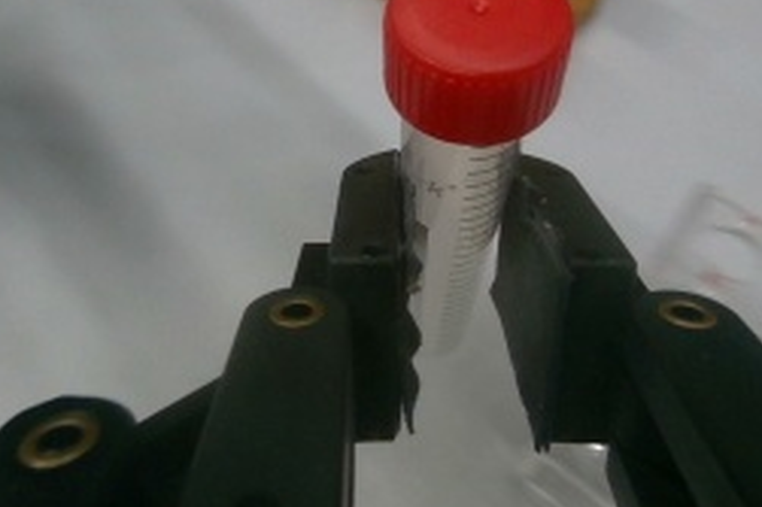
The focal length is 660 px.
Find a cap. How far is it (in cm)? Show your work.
Pixel: (481, 10)
Edge pixels: (387, 42), (566, 55)
Size in the image = √((566 - 387)² + (55 - 42)²) = 179 px
Physical size ≈ 1.6 cm
Distance from the camera = focal length × physical size / size in the image = 660 × 1.6 / 179 = 5.9 cm
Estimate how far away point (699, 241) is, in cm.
17.6
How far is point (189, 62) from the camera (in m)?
0.317
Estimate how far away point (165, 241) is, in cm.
25.6
